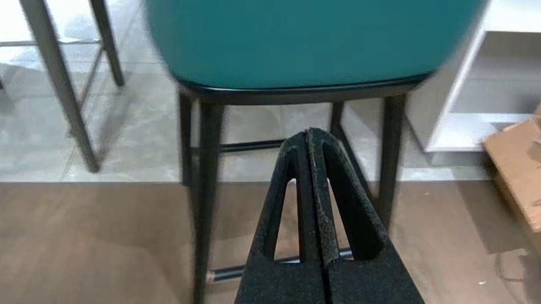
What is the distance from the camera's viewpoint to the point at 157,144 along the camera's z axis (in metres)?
1.11

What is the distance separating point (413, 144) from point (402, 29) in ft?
2.77

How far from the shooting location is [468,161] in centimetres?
111.2

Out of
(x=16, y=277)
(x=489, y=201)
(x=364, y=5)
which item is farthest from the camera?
(x=489, y=201)

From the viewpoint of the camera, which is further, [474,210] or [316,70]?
[474,210]

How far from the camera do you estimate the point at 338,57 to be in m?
0.40

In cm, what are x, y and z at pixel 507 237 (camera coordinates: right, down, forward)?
(57.9, 20.9, 94.3)

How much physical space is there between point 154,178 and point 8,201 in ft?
1.11

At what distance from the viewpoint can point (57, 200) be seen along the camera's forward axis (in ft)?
3.12

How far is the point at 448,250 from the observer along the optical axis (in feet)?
2.98

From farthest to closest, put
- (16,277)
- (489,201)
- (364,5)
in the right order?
(489,201)
(16,277)
(364,5)

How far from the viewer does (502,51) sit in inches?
45.66

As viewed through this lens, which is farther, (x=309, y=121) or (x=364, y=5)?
(x=309, y=121)

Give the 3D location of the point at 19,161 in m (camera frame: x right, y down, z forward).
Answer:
(-0.658, 0.025, 1.033)

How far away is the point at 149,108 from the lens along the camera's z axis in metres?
1.23

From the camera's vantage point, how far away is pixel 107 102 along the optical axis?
1235mm

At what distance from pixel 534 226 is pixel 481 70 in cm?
58.6

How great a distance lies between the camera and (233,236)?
908 mm

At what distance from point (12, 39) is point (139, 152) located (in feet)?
2.83

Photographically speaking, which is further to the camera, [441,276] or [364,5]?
[441,276]

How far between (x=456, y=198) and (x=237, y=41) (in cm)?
86.6

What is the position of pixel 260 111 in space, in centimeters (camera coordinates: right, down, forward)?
(-3.0, -12.5, 123.5)

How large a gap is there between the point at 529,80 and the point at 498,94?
0.464 feet
